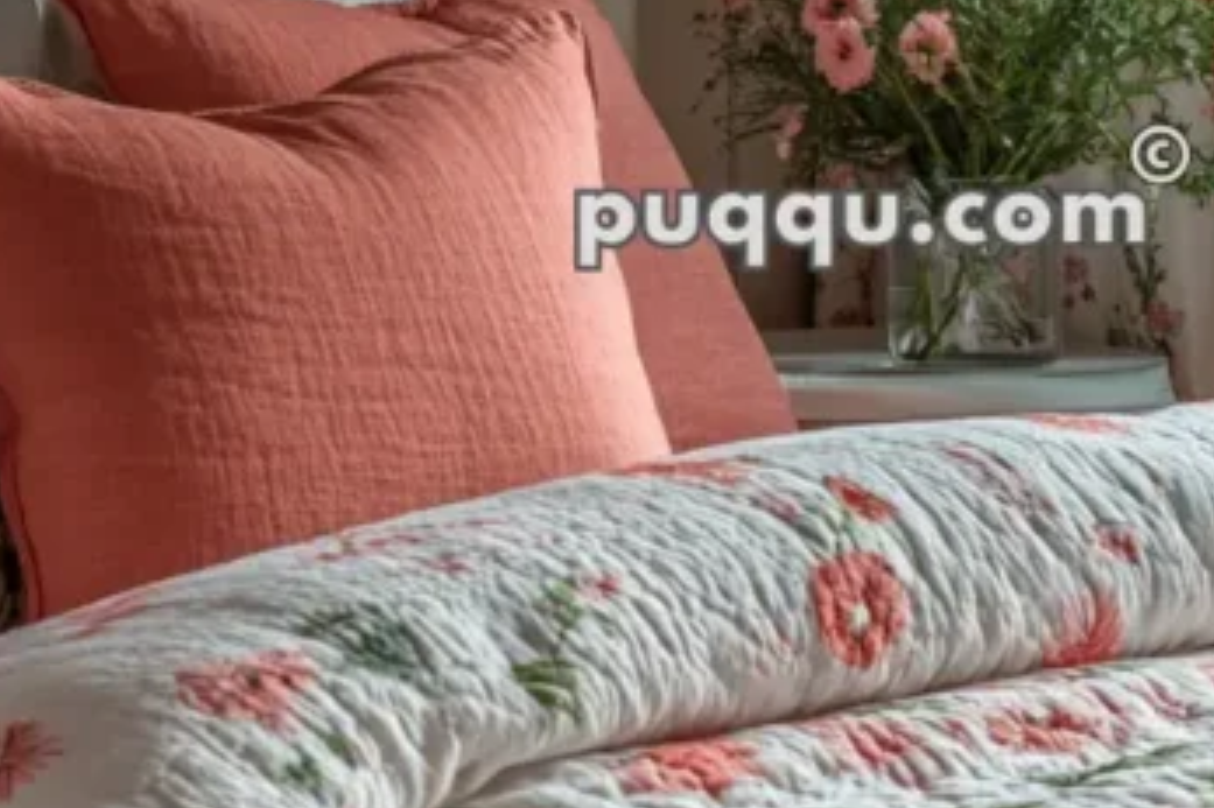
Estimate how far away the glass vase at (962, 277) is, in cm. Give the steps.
Endpoints: (885, 277), (1060, 277)
Physical span ≈ 13.8 cm
Span in pixels = 1060 - 885 = 175 px
Focal length ≈ 3840 px
Depth = focal length × physical span / span in pixels = 3840 × 13.8 / 175 = 302.8 cm
